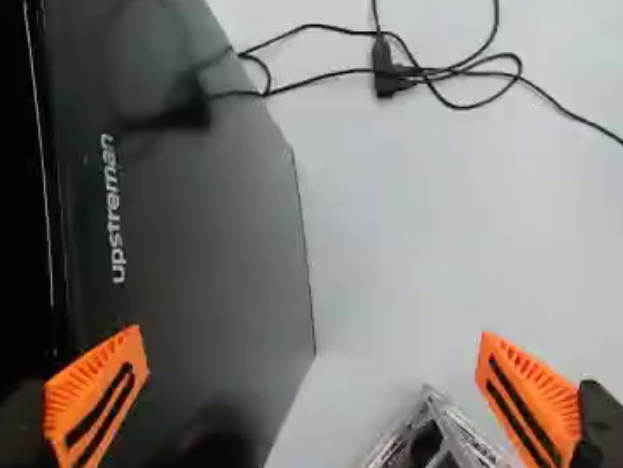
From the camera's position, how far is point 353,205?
93.7 centimetres

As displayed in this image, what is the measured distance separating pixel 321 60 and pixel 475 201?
471 millimetres

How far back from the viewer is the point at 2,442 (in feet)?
0.36

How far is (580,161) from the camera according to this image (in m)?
0.90

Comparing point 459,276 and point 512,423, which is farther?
point 459,276

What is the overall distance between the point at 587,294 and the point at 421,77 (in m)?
0.59

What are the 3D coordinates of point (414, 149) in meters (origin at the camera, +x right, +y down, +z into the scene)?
(0.228, -0.187, 0.935)

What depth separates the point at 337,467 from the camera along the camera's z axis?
2.911 feet

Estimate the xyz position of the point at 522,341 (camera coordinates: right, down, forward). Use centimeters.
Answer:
(45.0, 23.0, 88.1)

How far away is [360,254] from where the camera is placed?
0.93 metres

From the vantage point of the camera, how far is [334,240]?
0.93 meters

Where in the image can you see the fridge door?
(171, 77)

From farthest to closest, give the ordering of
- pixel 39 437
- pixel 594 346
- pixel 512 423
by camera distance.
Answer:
1. pixel 594 346
2. pixel 512 423
3. pixel 39 437

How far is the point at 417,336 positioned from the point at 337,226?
29.8 cm

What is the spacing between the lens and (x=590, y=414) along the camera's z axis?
0.12 meters

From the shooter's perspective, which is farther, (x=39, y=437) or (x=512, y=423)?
(x=512, y=423)

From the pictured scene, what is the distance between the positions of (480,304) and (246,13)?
854 mm

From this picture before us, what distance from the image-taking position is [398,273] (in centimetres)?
91.5
